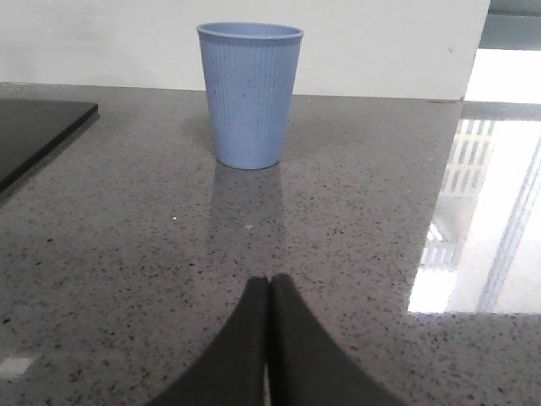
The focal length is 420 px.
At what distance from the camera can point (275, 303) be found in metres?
0.10

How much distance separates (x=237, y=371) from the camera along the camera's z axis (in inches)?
2.54

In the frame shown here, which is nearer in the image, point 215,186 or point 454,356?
point 454,356

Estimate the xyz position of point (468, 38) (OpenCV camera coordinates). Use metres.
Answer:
(0.265, -0.204, 0.555)

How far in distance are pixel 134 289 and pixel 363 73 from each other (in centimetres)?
46.4

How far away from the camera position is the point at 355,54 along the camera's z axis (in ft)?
1.84

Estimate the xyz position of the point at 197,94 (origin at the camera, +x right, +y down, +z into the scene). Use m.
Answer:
(-0.094, -0.132, 0.558)

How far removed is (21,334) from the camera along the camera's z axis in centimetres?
18.6

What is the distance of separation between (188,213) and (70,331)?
0.11 m

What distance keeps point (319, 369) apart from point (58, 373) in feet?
0.48

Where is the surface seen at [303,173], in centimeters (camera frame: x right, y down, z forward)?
(3.1, -1.6, 35.3)

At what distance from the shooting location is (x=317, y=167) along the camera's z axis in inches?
14.47

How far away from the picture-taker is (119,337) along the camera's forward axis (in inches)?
7.41

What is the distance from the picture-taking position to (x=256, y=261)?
0.24 metres

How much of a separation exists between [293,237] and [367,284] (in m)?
0.06

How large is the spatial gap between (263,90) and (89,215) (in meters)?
0.15

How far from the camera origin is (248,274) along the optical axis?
0.23 metres

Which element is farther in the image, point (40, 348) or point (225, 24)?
point (225, 24)

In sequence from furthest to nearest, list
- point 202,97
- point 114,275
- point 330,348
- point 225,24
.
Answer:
point 202,97
point 225,24
point 114,275
point 330,348

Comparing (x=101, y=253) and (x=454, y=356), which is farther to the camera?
(x=101, y=253)

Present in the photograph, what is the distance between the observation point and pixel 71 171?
13.13 inches

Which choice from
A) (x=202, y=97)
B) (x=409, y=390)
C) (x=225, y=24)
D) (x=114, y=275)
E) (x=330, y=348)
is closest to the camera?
(x=330, y=348)

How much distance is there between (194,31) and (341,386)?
545 millimetres
